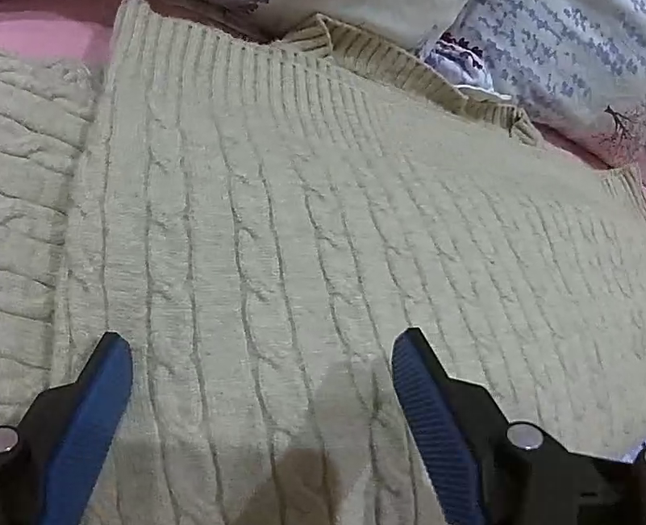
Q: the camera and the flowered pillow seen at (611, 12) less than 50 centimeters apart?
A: yes
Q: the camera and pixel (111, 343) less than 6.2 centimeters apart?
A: no
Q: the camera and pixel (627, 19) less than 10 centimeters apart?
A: no
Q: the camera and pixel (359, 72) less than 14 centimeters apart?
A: no
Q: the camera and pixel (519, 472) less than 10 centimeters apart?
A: yes
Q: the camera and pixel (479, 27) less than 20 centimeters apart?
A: no
